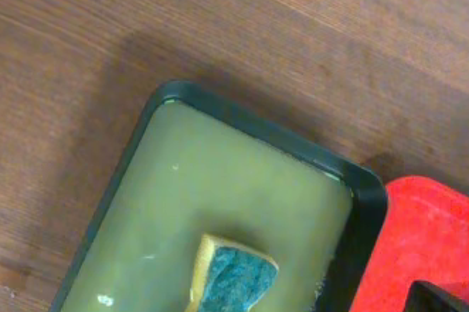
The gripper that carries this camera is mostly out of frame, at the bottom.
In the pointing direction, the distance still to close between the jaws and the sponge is seventeen centimetres.
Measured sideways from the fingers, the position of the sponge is four centimetres to the right.
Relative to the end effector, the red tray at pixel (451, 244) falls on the right.
